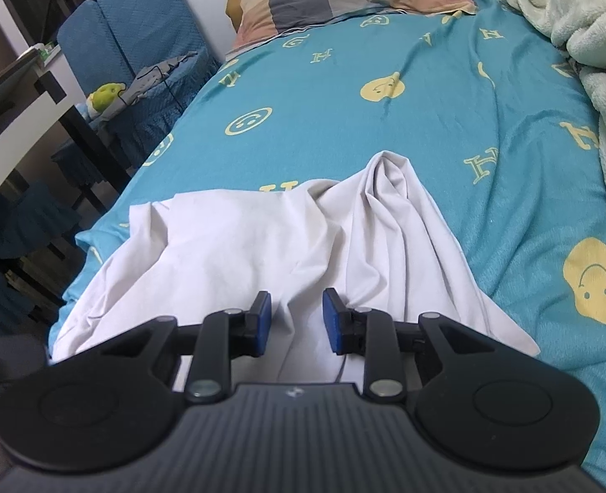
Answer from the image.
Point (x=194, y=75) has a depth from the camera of 88.4 centimeters.
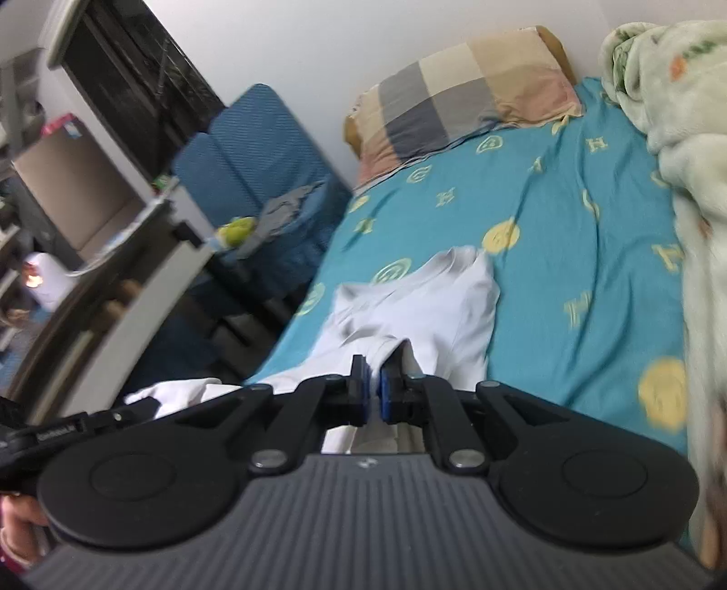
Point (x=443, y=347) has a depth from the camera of 37.6 centimeters.
